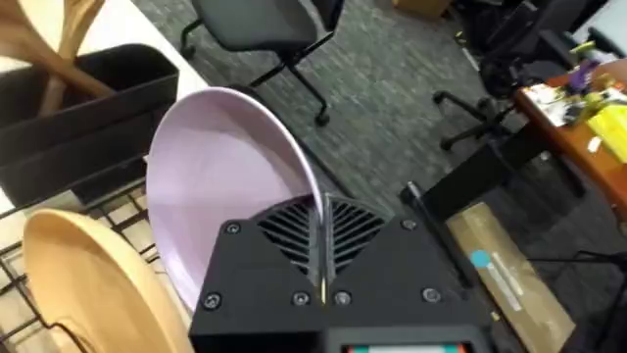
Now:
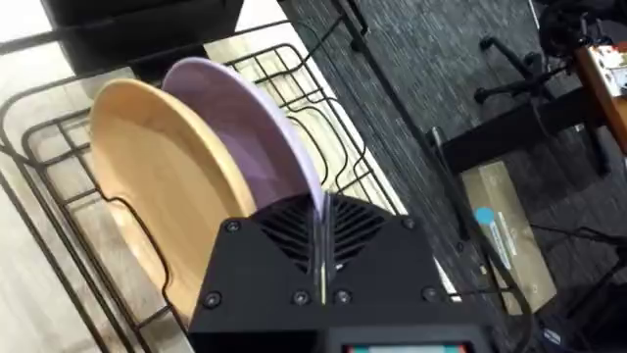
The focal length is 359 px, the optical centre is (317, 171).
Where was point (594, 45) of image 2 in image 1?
[527, 86]
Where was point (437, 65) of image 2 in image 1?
[399, 124]
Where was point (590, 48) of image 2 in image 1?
[524, 89]
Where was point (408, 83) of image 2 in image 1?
[375, 145]
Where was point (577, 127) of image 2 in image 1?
[543, 156]
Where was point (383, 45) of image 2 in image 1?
[345, 116]
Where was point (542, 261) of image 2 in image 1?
[549, 295]
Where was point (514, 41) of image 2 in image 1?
[464, 91]
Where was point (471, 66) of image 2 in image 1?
[431, 119]
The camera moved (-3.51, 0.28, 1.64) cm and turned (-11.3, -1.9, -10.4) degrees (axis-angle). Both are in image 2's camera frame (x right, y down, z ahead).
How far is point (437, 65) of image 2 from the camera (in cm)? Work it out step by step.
Match in image 1: (399, 124)
Lens distortion: small
Without the rotation = (399, 124) rotated by (11.3, 1.9, 10.4) degrees = (430, 67)
Disparity in x = 430 - 437 = -7 px, too small to triangulate
Estimated depth ≈ 184.3 cm
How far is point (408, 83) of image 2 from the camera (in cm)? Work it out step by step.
Match in image 1: (375, 145)
Lens distortion: small
Without the rotation = (375, 145) rotated by (11.3, 1.9, 10.4) degrees = (400, 84)
Disparity in x = 400 - 408 = -8 px, too small to triangulate
Estimated depth ≈ 171.4 cm
